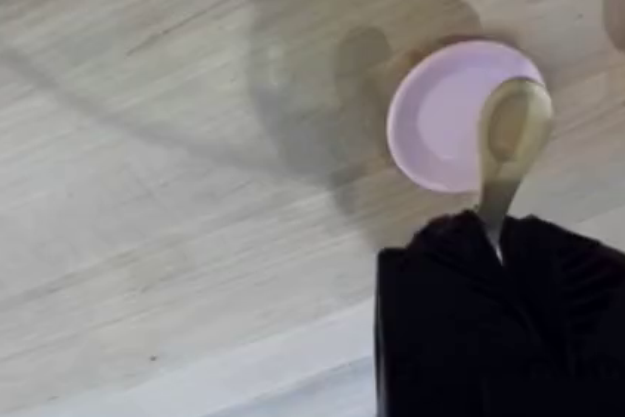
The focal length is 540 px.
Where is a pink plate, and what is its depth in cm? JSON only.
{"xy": [446, 87], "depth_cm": 25.4}
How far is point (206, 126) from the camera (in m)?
0.252
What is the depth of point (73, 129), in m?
0.243
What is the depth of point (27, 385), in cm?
31.9
